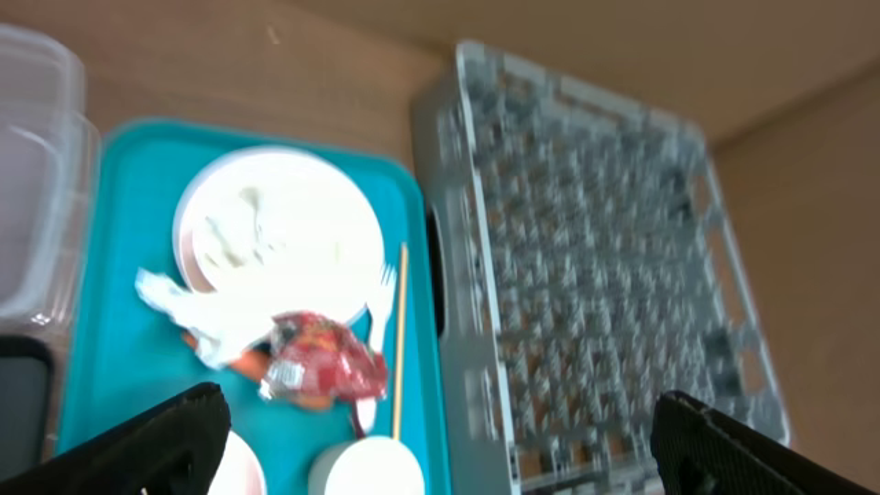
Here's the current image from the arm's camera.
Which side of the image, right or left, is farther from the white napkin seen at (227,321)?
Right.

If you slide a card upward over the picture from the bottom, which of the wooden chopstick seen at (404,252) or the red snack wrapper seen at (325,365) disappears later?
The wooden chopstick.

